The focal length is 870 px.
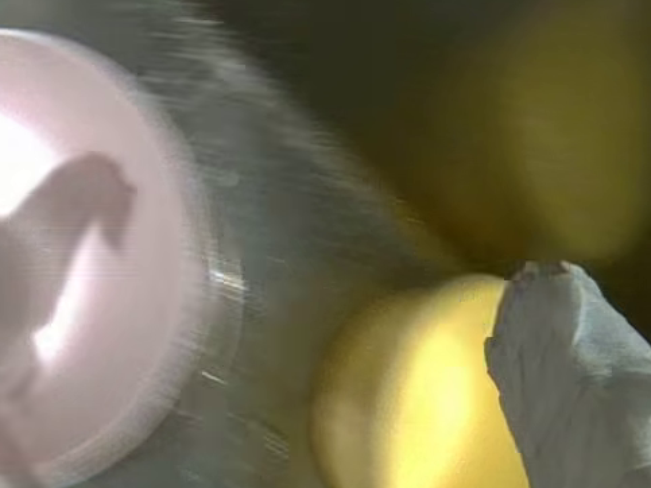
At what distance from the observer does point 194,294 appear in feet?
1.013

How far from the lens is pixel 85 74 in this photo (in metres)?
0.283

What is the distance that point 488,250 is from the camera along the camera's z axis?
1.330ft

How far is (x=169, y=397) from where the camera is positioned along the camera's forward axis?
315mm

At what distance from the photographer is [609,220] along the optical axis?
360mm
